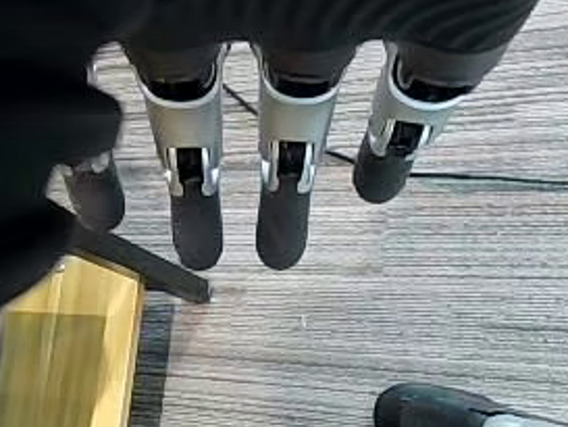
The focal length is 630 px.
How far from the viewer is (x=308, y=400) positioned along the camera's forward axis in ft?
1.88

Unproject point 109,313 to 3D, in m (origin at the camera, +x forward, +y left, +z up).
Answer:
(0.556, 0.160, -0.091)

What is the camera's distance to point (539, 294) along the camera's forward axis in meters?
0.53

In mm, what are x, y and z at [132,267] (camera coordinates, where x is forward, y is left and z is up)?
(521, 130, -46)

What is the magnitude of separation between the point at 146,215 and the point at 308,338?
0.23 metres

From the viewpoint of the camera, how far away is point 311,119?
141 millimetres

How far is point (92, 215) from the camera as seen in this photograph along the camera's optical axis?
138 mm

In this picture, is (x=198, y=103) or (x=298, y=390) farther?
(x=298, y=390)

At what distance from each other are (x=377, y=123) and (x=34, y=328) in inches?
20.09

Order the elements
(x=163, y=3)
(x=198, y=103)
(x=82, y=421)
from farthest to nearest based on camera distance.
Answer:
(x=82, y=421)
(x=198, y=103)
(x=163, y=3)

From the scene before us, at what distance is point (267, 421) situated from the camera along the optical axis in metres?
0.58

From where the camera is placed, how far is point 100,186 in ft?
0.42

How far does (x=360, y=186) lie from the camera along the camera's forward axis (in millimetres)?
176

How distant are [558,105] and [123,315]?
0.43 metres

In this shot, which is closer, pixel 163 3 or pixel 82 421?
pixel 163 3

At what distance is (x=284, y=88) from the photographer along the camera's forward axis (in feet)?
0.43

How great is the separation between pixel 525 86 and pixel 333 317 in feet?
0.88

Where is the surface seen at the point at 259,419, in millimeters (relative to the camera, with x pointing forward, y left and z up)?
(582, 25, -197)

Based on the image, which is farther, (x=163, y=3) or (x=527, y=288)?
(x=527, y=288)

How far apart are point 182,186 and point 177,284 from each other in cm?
45.0

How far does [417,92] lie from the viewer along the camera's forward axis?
0.422 feet

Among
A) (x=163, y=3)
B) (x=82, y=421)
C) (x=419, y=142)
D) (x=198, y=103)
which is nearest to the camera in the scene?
(x=163, y=3)
